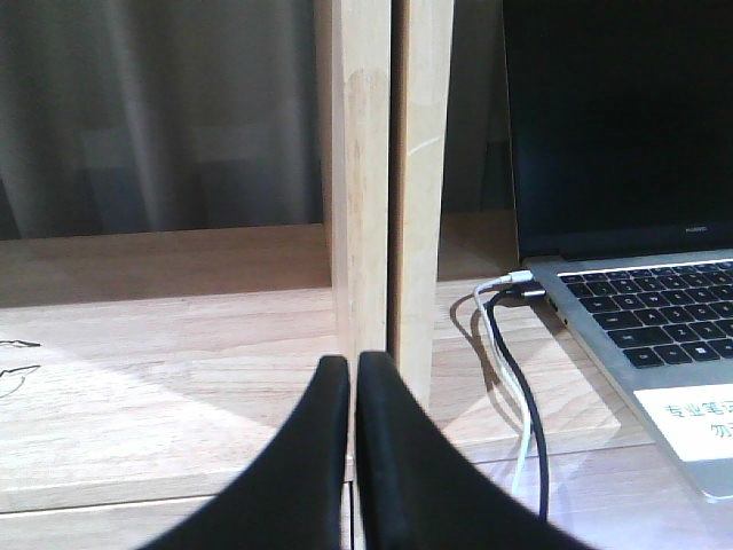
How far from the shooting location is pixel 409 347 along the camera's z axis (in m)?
0.273

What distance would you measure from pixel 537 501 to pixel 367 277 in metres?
0.173

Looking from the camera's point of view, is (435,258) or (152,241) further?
(152,241)

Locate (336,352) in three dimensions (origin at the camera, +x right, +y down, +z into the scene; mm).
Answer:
(-11, 67, 372)

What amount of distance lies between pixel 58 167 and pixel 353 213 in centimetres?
48.1

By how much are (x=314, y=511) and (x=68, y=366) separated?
351mm

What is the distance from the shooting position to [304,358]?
367 millimetres

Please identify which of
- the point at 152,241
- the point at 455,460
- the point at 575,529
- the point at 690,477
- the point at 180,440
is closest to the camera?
the point at 455,460

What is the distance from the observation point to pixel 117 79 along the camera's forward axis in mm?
562

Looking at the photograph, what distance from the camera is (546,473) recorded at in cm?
30.1

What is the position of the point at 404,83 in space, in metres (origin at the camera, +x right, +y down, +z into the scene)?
(0.020, -0.064, 0.216)

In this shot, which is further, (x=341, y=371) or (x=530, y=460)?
(x=530, y=460)

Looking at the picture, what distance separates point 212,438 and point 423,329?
0.435ft

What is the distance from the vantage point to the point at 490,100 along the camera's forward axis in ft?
1.917

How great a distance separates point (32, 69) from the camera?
550 mm

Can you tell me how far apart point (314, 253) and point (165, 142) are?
0.726 feet

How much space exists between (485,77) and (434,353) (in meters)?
0.322

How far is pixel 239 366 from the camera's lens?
0.361 meters

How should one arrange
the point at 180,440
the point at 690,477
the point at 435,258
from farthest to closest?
the point at 180,440
the point at 690,477
the point at 435,258

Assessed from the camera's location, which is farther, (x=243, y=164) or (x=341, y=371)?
(x=243, y=164)

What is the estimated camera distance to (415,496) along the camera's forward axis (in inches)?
2.70

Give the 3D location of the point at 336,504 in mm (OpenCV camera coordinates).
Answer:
(-2, 30, 68)

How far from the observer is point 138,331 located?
39.6 centimetres
